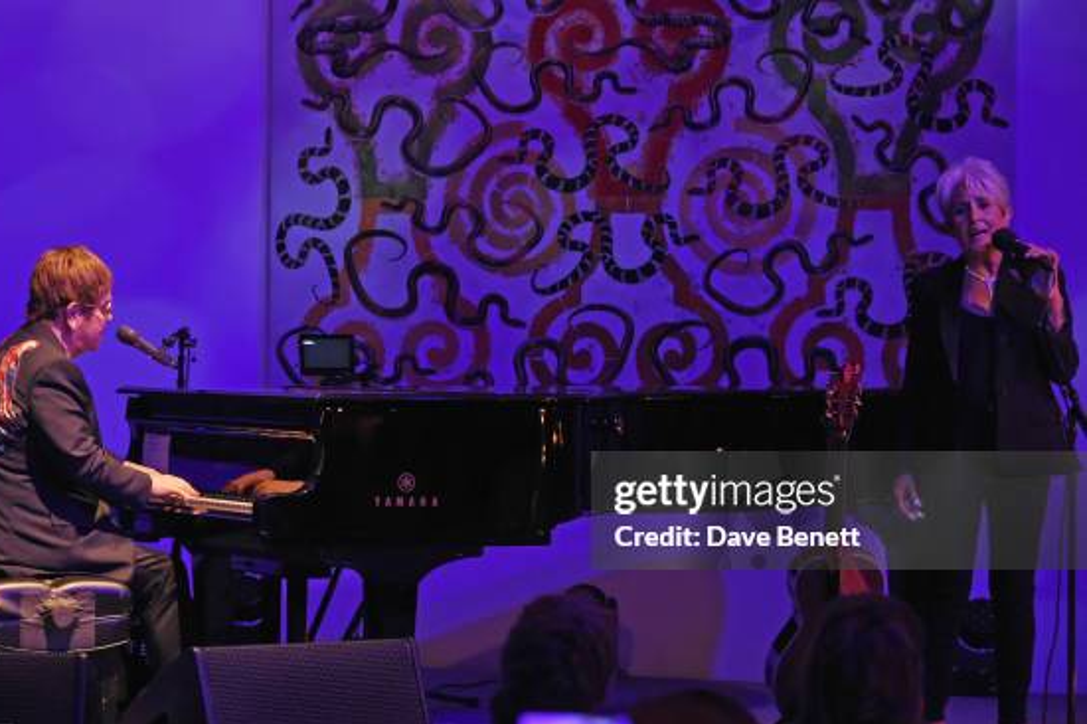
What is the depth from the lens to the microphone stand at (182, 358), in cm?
924.2
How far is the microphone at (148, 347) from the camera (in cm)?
843.0
